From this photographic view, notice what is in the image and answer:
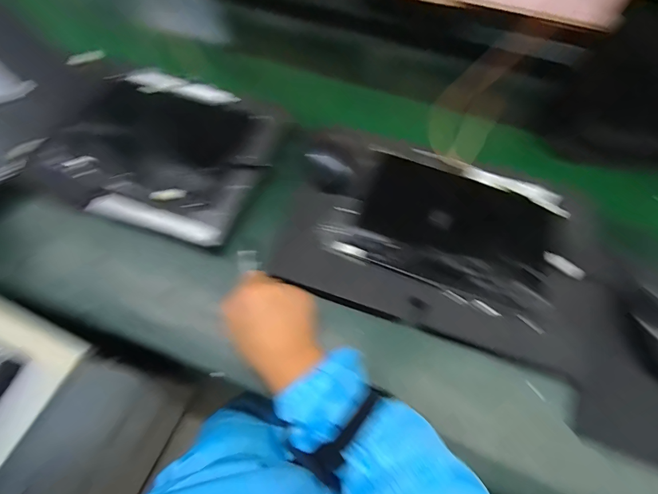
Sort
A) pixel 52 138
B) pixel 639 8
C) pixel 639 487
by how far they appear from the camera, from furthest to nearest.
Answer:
pixel 639 8 → pixel 52 138 → pixel 639 487

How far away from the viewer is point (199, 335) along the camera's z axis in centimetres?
41.8

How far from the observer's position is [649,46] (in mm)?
588

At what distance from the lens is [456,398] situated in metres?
0.42

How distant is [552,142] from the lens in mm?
664

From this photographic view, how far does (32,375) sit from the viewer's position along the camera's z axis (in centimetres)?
50.3

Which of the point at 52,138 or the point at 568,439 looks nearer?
the point at 568,439

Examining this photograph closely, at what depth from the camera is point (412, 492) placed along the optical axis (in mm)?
273

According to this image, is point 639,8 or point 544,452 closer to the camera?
point 544,452

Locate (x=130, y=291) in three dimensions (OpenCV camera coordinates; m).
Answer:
(-0.254, 0.057, 0.441)

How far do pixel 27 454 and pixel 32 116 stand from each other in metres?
0.47

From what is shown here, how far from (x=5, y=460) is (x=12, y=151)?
411mm

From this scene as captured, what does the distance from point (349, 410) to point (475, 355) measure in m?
0.20

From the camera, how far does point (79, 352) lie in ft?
1.69

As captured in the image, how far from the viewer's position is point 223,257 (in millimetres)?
457

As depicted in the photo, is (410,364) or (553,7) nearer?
(410,364)

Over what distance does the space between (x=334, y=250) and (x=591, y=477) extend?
0.36 m

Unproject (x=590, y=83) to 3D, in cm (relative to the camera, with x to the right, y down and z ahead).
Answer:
(47.8, -29.8, 63.0)

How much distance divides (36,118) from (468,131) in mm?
613

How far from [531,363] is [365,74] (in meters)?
0.69

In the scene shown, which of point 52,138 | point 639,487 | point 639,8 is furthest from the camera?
point 639,8

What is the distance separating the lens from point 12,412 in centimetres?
48.0

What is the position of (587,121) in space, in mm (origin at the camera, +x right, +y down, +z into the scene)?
(487, -235, 648)
